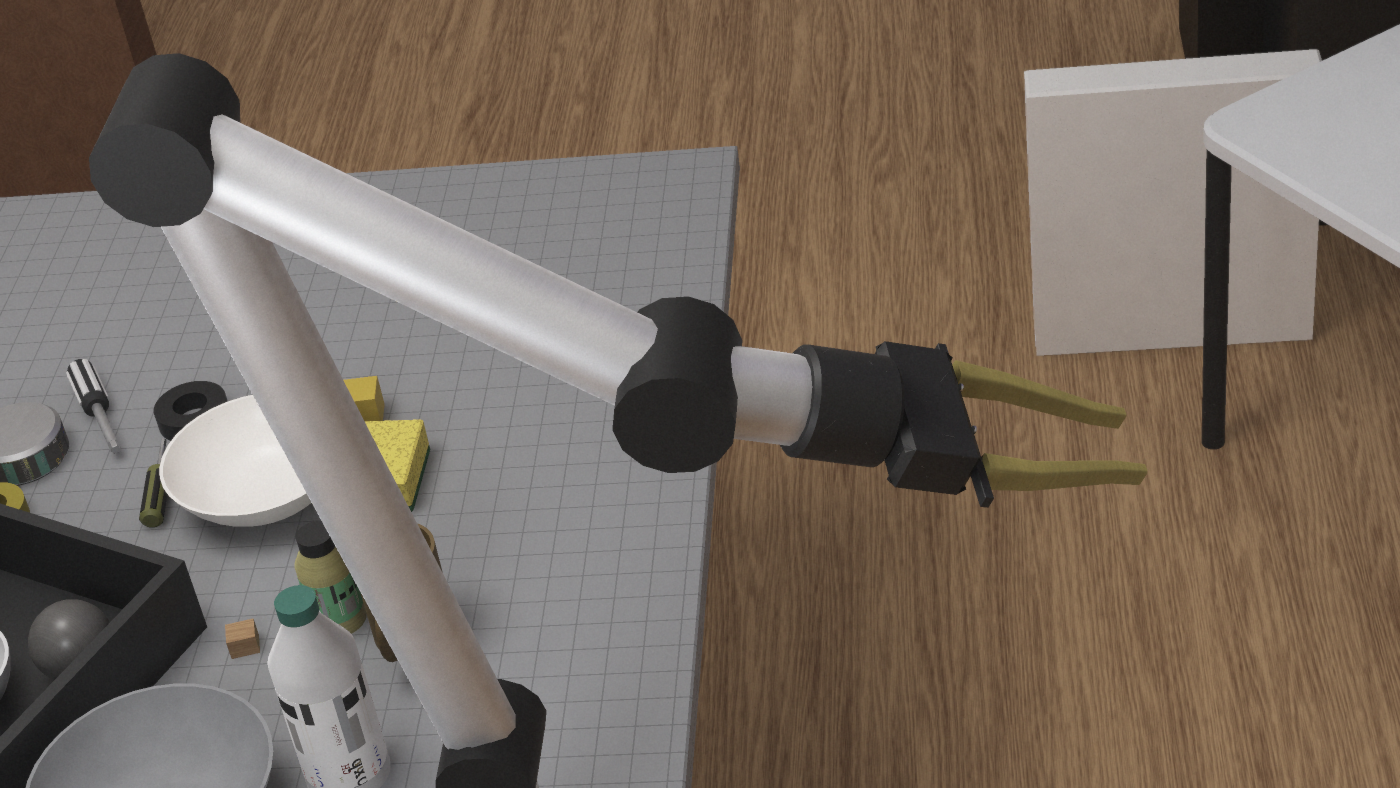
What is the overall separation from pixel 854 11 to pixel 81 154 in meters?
1.27

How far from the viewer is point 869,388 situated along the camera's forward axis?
51.99 inches

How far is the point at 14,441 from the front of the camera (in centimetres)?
211.3

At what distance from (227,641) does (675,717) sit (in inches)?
14.92

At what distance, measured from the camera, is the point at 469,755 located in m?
1.57

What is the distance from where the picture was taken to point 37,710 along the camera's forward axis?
1.78 m

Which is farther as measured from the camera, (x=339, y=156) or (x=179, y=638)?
(x=339, y=156)

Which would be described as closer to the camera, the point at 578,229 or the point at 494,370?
the point at 494,370

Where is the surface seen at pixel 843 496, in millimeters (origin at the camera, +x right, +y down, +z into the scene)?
(176, 126, 2893)

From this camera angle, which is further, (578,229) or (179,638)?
(578,229)

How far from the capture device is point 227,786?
1.79 metres

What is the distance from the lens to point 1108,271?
296.7 cm

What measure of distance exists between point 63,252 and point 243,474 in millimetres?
463

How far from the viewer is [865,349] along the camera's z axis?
311.7 centimetres

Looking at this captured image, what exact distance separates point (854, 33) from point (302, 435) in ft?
8.11

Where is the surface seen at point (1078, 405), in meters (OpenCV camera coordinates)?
(0.227, 0.007, 1.412)

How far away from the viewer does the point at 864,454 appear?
133.2cm
